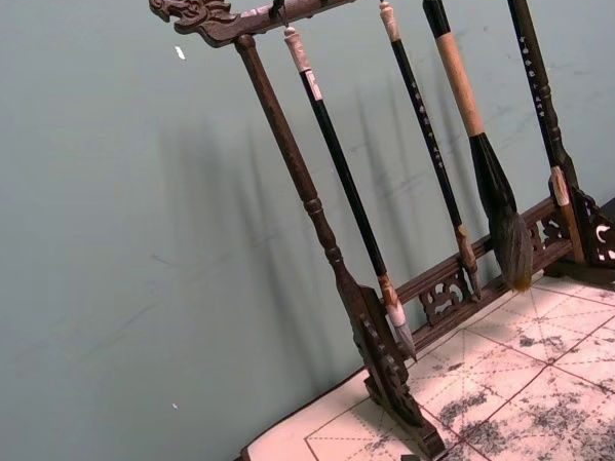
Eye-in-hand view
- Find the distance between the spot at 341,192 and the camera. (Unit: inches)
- 16.0 in
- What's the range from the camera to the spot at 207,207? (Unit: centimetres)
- 36.6 cm
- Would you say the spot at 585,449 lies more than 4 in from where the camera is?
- yes
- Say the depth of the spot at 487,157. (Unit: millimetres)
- 314 mm
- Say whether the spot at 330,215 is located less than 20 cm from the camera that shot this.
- no
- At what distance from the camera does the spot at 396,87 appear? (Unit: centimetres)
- 41.6 cm
